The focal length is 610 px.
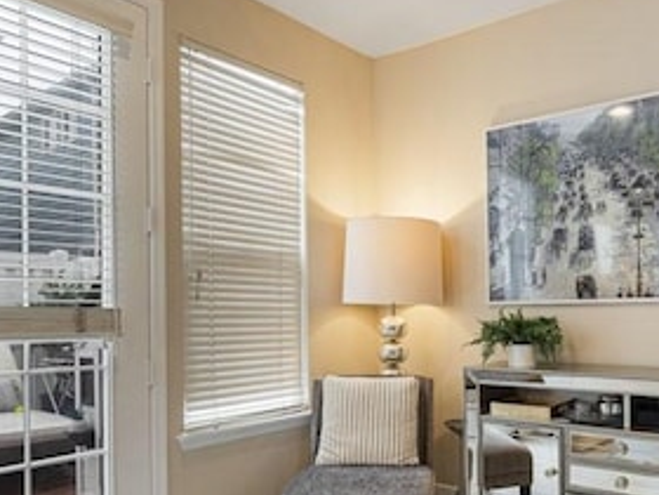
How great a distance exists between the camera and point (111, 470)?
244cm

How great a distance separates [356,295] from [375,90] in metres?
1.35

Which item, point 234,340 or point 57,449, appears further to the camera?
point 234,340

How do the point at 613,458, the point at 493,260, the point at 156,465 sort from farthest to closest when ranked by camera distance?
the point at 493,260 > the point at 156,465 > the point at 613,458

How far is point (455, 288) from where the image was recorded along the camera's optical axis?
10.5 feet

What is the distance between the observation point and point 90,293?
247 cm

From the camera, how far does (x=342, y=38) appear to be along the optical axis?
3516 millimetres

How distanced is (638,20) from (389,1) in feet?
3.84

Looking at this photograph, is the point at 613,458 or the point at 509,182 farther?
the point at 509,182

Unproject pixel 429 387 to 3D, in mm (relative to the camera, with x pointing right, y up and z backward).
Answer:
(483, -659, -2734)

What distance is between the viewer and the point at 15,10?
242 centimetres

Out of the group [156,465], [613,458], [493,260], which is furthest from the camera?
[493,260]

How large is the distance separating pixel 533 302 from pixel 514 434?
69 cm

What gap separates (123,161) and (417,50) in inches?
69.2

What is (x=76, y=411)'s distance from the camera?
2.40 meters

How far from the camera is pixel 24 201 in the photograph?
7.72ft

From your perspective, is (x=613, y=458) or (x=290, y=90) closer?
(x=613, y=458)

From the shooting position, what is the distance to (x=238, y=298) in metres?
2.96

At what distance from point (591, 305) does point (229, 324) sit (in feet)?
5.56

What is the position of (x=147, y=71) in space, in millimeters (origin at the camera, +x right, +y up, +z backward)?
(-697, 689, -2733)

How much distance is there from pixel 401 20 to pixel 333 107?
1.89 ft

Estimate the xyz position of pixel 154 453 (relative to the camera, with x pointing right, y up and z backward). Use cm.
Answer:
(-69, -86, -257)

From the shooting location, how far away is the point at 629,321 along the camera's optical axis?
2532 mm
